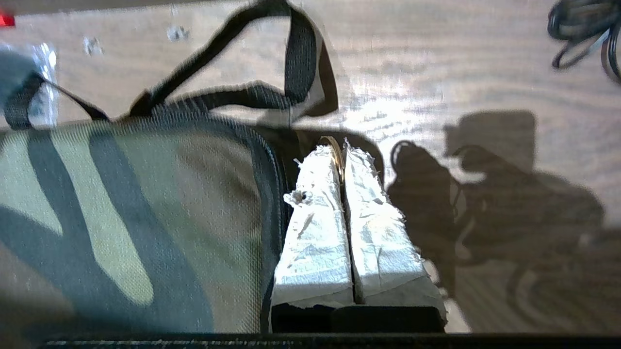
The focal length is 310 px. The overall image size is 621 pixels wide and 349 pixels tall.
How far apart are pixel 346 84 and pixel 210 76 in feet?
0.464

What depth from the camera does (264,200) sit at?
0.124m

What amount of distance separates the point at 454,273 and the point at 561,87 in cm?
16.6

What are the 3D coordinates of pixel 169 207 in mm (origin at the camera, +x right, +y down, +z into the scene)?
(-57, 13, 124)

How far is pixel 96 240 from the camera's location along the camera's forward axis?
13.7 centimetres

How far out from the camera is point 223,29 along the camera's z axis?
301 millimetres

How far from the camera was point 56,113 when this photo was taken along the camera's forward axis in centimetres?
40.2

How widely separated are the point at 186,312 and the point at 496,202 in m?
0.237

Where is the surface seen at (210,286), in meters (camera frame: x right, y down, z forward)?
(-0.041, 0.044, 0.125)

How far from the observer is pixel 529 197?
24.2 centimetres

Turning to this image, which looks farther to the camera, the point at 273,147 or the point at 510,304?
the point at 510,304

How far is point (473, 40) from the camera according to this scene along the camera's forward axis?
243 mm

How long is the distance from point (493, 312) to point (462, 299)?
2.5 cm

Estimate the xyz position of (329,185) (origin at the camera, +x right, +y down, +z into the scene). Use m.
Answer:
(0.005, 0.003, 0.093)

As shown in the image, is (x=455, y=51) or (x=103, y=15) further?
(x=103, y=15)

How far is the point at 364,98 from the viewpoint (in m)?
0.275

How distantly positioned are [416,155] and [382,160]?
3.0cm

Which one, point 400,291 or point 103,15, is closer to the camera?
point 400,291

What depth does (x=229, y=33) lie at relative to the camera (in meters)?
0.300

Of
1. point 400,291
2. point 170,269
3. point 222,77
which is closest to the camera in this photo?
point 400,291

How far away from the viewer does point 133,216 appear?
0.129 m

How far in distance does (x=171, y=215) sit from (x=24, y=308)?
0.114 metres

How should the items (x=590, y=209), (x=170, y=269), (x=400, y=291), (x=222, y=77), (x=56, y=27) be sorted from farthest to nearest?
(x=56, y=27), (x=222, y=77), (x=590, y=209), (x=170, y=269), (x=400, y=291)
